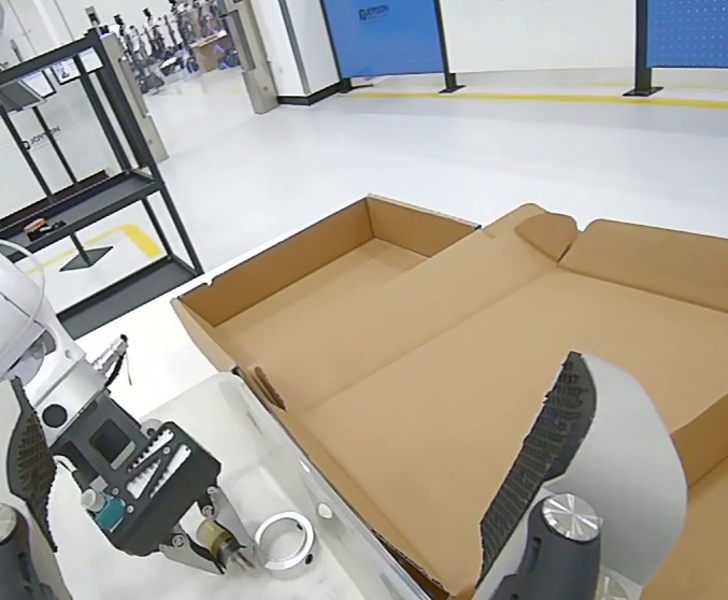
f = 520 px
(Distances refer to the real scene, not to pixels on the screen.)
Straight-line distance, the spot at pixel (309,441) to the spot at pixel (472,496): 4.8 in.
Between the spot at pixel (201,96) and the spot at pixel (564,587), the one that comes first in depth is the spot at pixel (564,587).
From where the picture was taken, the spot at pixel (655,181) is about 86.2 in away.
The distance between the lens and the spot at pixel (356,144) is 138.5 in.
From where the picture was taken, the spot at pixel (472,496) is about 13.1 in away.
In the real scene, the spot at pixel (356,144) and the spot at pixel (391,502) are separated by 132.8 in, point to point.
The camera is separated from the spot at pixel (391,502) by 13.5 in.
